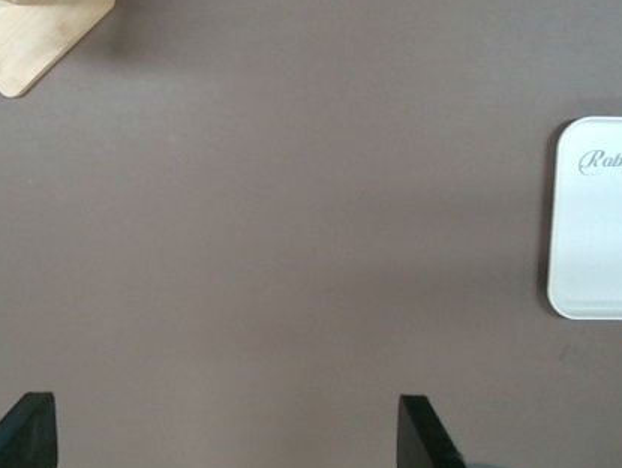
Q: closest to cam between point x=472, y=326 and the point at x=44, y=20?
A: point at x=44, y=20
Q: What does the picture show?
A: A mostly bare grey-brown surface with a rounded white object bearing cursive lettering at the right edge, a piece of light wood in the top-left corner, and dark gripper fingers at the bottom.
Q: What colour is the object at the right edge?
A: White
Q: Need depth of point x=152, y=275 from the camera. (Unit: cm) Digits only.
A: 64.1
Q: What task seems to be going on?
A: Unclear; the gripper isn't holding anything visible
